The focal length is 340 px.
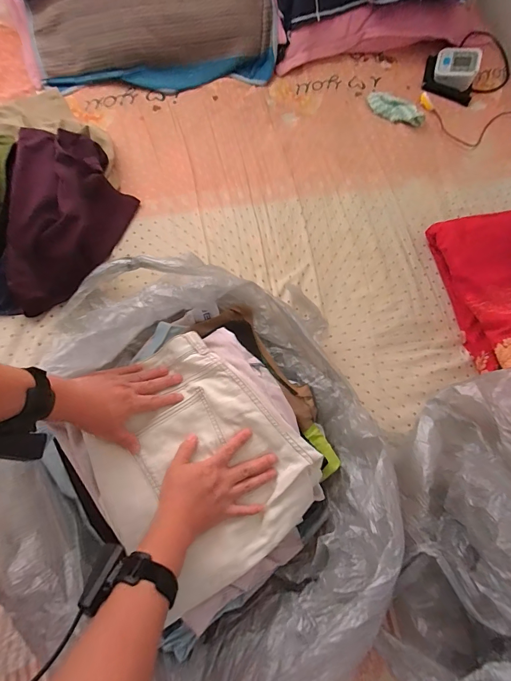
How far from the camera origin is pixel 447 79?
1015mm

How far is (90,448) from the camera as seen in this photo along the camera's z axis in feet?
1.73

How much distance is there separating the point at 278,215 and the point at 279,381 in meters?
0.43

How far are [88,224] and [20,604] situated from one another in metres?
0.66

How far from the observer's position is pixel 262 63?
981 mm

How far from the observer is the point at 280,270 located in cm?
77.7

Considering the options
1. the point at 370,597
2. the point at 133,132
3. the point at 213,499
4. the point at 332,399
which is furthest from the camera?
the point at 133,132

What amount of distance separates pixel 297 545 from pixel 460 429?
362mm

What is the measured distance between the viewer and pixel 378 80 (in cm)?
101.8

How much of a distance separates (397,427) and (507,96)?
3.521 ft

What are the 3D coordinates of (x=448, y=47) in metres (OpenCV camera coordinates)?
(0.585, -0.886, 1.040)

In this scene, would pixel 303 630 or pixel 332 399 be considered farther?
pixel 332 399

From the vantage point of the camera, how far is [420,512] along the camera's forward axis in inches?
21.45

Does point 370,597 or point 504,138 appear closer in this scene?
point 370,597

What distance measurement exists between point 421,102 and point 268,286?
0.77 metres

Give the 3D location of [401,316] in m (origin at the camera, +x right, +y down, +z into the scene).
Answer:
(0.327, -0.054, 0.767)

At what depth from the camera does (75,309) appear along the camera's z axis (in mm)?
685

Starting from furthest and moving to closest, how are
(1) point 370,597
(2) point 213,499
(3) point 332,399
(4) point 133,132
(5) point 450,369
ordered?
(4) point 133,132 > (5) point 450,369 > (3) point 332,399 > (2) point 213,499 > (1) point 370,597

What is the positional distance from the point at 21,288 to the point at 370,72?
1.11 metres

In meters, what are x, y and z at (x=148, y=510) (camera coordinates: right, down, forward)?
(-0.158, 0.250, 0.504)

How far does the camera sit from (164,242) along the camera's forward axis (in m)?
0.78

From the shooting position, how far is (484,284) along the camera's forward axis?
74.8cm

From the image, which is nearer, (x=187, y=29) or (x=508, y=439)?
(x=508, y=439)
